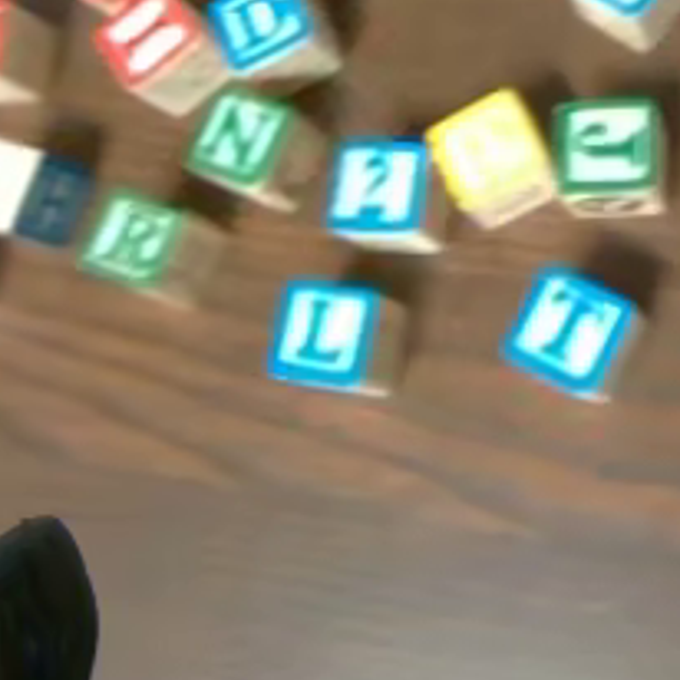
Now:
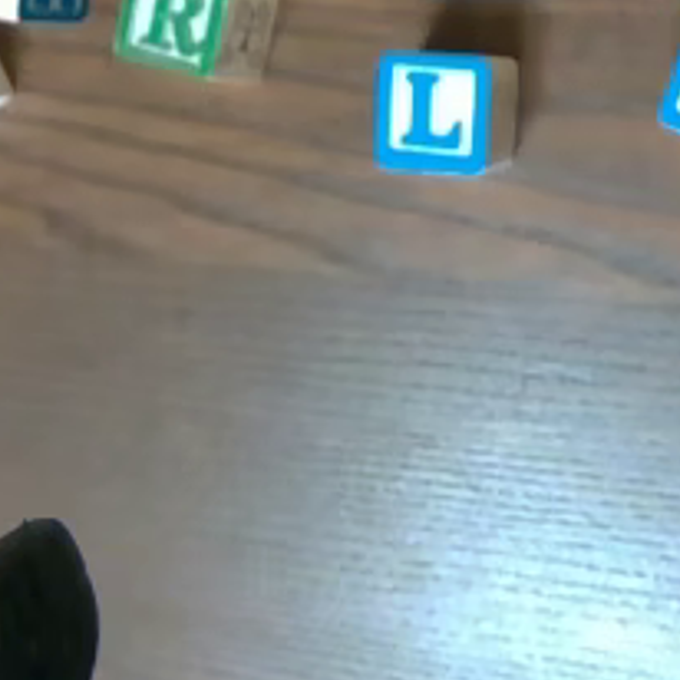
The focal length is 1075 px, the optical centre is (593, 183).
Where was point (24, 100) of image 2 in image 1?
out of view
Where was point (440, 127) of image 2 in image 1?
[326, 345]
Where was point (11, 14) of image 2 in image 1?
[4, 228]
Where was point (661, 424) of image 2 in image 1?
[489, 652]
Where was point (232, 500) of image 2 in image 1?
out of view
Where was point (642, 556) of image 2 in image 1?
out of view
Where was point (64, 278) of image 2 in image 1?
out of view
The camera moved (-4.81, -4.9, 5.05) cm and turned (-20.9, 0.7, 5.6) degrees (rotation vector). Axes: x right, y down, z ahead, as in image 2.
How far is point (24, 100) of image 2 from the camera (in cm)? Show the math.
Same point in image 1: out of view, so can't triangulate
Estimated depth ≈ 33.5 cm
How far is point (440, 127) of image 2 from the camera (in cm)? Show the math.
Same point in image 1: (326, 345)
Lens distortion: small
With the camera's turn undone = (326, 345) rotated by (20.9, -0.7, -5.6) degrees = (308, -25)
Shift in y = -25 - 127 = -152 px
Pixels from centre = -25 - 183 = -208 px
Depth = (focal length · move down - pixels from centre · move ahead) / shift = (1075 · (-4.9) - (-208) · 5.05) / (-152) = (-5267.5 - (-1050.4)) / (-152) = -4217.1 / (-152) = 27.7 cm
